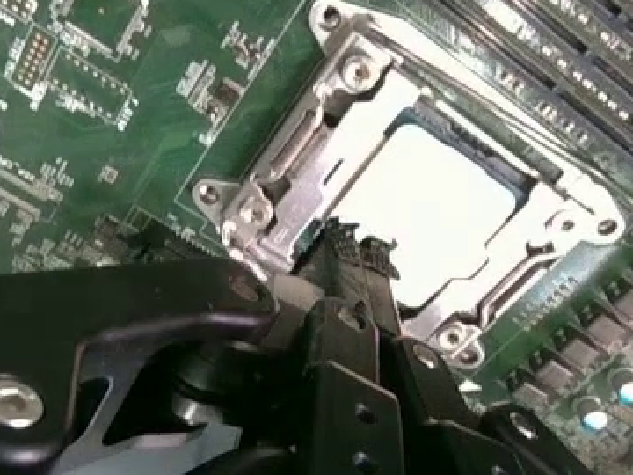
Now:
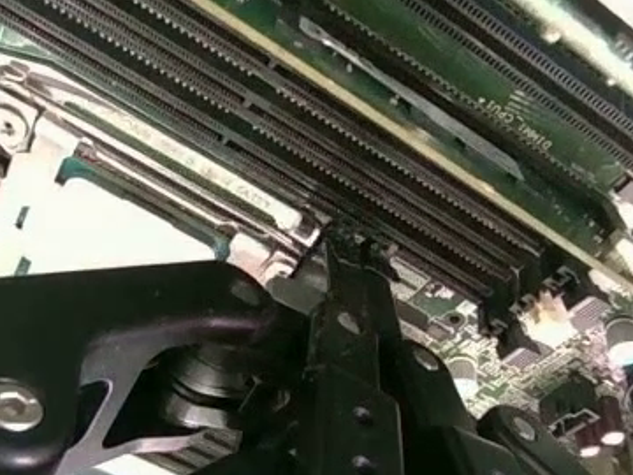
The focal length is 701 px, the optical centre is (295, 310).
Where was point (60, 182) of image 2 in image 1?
[389, 131]
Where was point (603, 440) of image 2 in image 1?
out of view
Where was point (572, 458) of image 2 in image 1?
on the gripper
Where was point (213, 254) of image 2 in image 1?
[514, 202]
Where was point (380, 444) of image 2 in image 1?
on the gripper
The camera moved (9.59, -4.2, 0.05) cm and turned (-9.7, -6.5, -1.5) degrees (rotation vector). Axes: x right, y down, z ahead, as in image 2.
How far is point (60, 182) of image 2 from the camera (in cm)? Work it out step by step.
Match in image 1: (389, 131)
Lens distortion: small
With the camera's turn undone = (389, 131) rotated by (9.7, 6.5, 1.5) degrees = (487, -5)
Disparity in x = 487 - 60 = 427 px
Pixels from centre = 487 - 295 = 192 px
Depth = (focal length · move right - pixels from centre · move ahead) / disparity = (701 · 9.59 - 192 · 0.05) / 427 = (6722.59 - 9.6) / 427 = 6712.99 / 427 = 15.7 cm
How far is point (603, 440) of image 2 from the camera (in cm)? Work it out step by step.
Match in image 1: out of view, so can't triangulate
Estimated depth ≈ 18.2 cm
